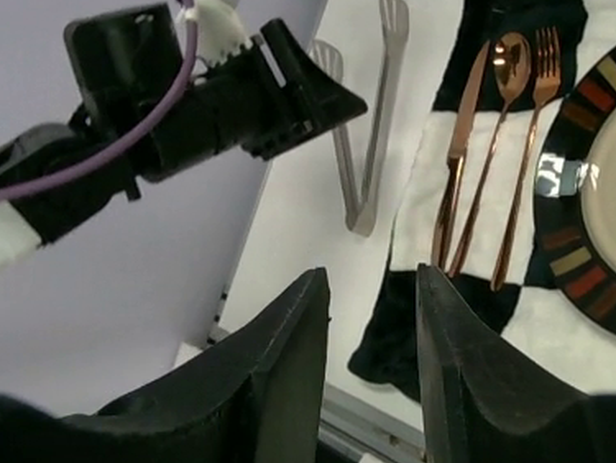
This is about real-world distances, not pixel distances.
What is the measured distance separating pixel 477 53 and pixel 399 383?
29.3 cm

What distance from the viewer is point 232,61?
1.651 feet

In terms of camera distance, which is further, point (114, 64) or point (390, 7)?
point (390, 7)

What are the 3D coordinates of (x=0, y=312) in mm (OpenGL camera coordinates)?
(-333, -88, -761)

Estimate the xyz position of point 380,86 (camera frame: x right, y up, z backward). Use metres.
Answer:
(0.076, 0.153, -0.673)

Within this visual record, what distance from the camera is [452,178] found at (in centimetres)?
54.2

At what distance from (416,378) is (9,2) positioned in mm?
585

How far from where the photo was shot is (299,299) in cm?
12.3

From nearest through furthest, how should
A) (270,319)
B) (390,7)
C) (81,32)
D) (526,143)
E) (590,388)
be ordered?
(270,319) → (590,388) → (81,32) → (526,143) → (390,7)

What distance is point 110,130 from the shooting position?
44.9 cm

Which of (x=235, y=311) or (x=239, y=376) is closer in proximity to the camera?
(x=239, y=376)

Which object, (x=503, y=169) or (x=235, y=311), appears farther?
(x=235, y=311)

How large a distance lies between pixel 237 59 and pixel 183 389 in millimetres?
445

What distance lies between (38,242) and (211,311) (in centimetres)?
46.1

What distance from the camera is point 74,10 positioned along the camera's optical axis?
2.495ft

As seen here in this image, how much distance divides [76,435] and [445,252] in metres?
0.498

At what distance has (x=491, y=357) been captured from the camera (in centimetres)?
9.1

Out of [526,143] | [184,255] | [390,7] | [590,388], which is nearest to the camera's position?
[590,388]

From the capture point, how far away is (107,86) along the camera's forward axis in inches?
17.50

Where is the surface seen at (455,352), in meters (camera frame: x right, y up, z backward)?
(0.022, -0.018, -0.094)

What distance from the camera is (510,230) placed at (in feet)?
1.572

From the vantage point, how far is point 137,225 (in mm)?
826

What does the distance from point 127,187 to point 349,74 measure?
36.4 cm
